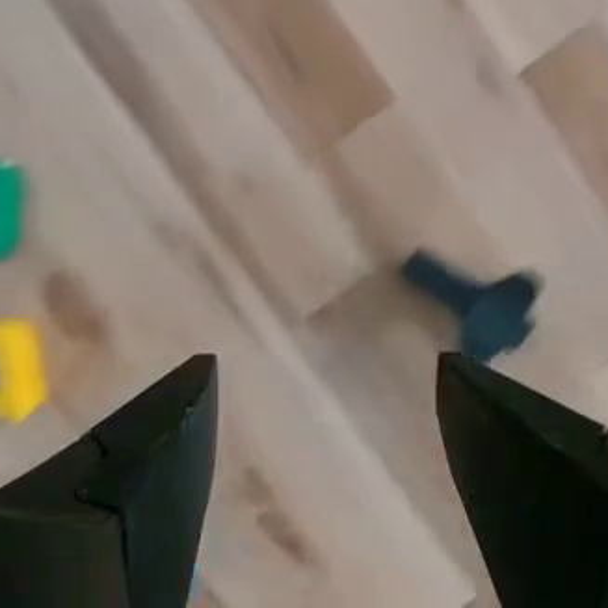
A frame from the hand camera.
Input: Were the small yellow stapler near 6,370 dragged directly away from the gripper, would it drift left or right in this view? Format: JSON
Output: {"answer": "left"}
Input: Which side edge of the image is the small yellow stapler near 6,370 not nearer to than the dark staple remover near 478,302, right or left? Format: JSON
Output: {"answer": "right"}
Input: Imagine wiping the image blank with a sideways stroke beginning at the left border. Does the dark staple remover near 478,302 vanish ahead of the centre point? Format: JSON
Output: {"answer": "no"}
